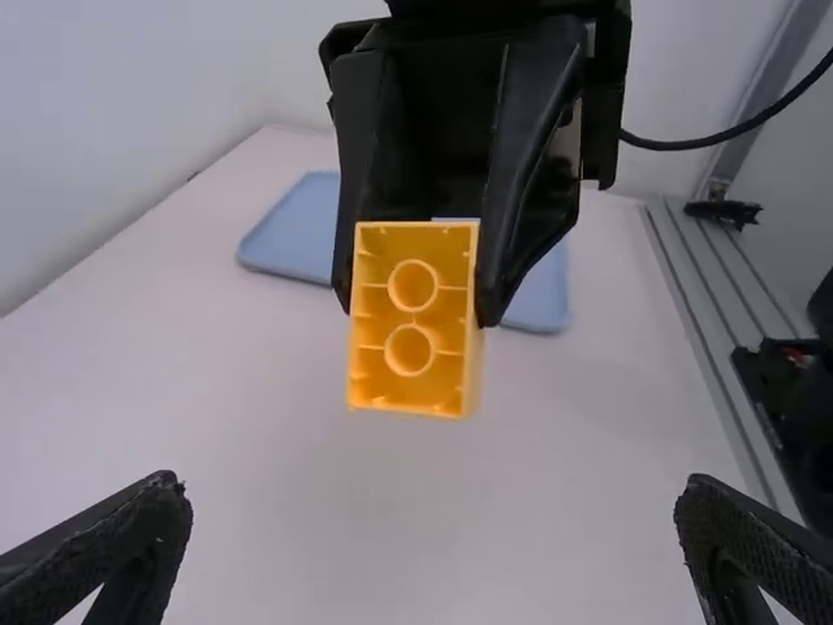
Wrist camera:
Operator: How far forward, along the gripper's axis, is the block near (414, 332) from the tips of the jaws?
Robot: 0.040 metres
